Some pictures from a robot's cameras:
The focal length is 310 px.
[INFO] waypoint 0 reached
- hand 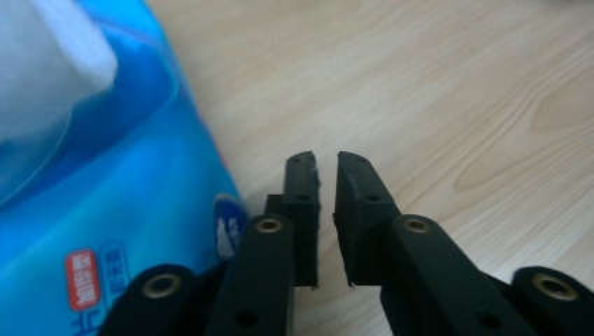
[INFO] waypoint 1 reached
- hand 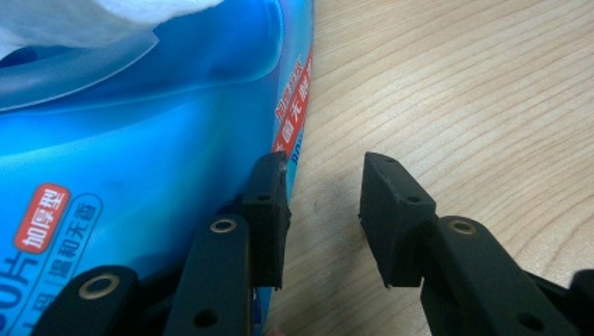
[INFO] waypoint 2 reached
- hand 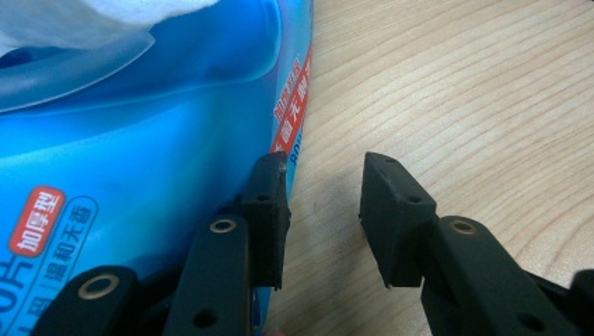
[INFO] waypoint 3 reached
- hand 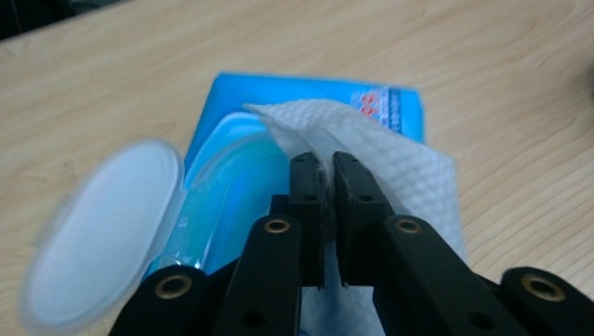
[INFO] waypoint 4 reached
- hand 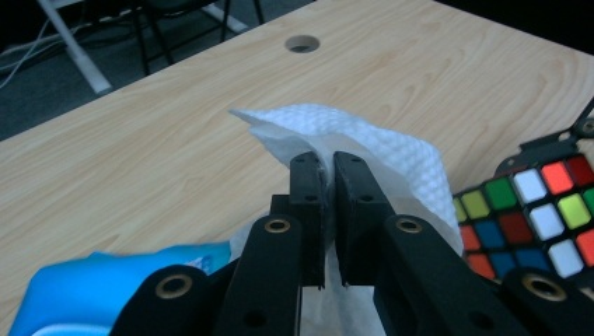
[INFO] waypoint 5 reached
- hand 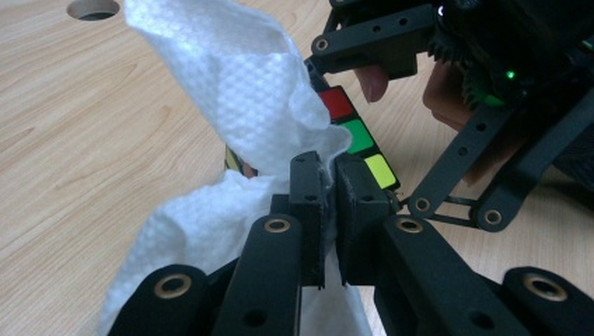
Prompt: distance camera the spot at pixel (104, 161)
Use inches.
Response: 8.4

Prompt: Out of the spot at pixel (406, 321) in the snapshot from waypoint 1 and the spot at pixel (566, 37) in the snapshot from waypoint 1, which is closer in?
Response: spot at pixel (406, 321) in the snapshot from waypoint 1

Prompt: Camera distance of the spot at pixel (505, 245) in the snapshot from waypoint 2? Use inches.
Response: 4.0

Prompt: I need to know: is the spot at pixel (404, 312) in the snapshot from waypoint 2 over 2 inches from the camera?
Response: yes

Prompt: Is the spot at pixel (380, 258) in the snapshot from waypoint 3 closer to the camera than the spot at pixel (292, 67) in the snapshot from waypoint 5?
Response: yes

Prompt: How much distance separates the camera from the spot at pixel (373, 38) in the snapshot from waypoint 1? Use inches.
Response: 6.2

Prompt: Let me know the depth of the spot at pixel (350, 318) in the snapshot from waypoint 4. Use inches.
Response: 3.5

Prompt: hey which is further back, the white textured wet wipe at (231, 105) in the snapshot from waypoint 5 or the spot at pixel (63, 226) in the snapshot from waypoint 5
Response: spot at pixel (63, 226) in the snapshot from waypoint 5

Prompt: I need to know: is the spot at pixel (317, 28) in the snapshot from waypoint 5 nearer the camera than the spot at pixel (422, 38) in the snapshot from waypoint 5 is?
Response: no

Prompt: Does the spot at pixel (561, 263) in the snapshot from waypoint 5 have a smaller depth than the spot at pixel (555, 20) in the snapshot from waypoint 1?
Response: no

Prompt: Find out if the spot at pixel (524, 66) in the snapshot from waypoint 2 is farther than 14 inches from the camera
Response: no

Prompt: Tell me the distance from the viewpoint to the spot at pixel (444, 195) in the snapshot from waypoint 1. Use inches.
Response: 4.4

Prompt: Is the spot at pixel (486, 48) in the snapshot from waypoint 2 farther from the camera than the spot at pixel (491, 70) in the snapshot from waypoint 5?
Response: yes

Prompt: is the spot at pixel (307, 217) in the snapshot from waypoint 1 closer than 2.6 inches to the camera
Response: no

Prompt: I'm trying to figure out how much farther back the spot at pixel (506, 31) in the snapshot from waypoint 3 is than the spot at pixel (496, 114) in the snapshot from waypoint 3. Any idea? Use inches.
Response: 1.7

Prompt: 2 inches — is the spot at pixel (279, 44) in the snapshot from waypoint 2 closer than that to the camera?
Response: no

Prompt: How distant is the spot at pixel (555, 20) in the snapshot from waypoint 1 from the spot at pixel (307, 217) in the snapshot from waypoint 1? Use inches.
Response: 6.4

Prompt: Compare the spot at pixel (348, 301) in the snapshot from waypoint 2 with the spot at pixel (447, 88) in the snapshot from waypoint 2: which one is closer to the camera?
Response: spot at pixel (348, 301) in the snapshot from waypoint 2

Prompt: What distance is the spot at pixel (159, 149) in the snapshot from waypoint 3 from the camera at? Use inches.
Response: 5.9

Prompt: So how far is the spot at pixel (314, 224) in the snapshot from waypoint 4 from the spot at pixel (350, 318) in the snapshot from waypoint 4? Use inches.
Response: 1.3

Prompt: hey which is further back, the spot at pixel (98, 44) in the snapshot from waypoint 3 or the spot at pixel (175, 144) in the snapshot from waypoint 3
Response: spot at pixel (98, 44) in the snapshot from waypoint 3

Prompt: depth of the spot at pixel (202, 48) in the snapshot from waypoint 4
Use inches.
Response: 58.8

